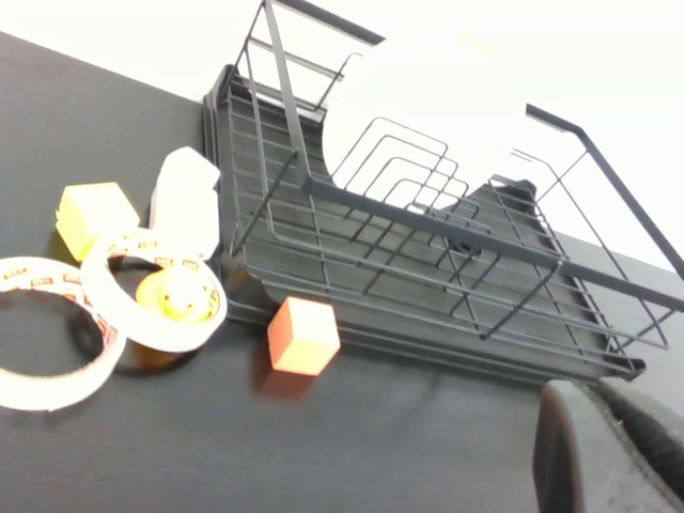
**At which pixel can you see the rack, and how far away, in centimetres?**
428,219, 42.7 centimeters

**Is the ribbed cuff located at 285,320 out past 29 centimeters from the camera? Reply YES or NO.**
I can't answer that: there isn't a ribbed cuff in the photo.

